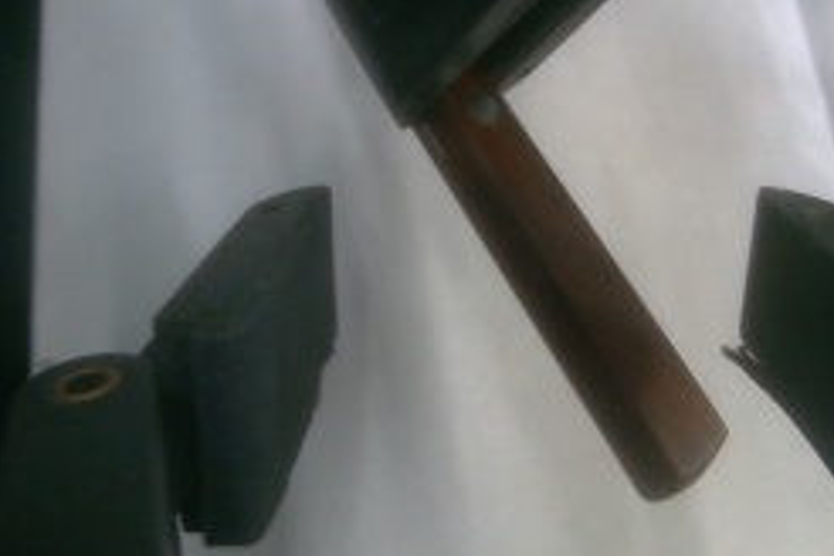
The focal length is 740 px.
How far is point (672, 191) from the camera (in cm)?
19.3
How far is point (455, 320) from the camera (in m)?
0.150
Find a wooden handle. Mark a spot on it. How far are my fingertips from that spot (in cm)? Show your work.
Where the fingertips would meet: at (532, 230), depth ≈ 11.2 cm
Wooden handle: at (645, 401), depth ≈ 10.2 cm
Forward = object depth - fingertip depth = 10.2 - 11.2 = -1.0 cm
Right of the fingertips ≈ 1.5 cm
Down from the fingertips ≈ 2.3 cm
Total distance = √(forward² + right² + down²) = √((-1.0)² + 1.5² + 2.3²) = 2.9 cm
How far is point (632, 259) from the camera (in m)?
0.179
